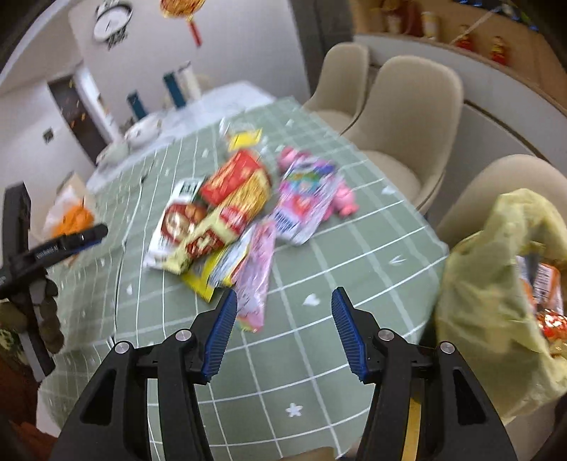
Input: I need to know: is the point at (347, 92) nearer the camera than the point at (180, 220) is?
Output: No.
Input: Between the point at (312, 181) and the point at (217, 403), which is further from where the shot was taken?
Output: point at (312, 181)
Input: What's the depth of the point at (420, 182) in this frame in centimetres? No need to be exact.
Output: 71
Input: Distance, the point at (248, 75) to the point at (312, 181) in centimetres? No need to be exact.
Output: 191
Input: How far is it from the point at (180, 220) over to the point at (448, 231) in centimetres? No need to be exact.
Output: 36
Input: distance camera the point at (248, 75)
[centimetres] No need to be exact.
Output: 153
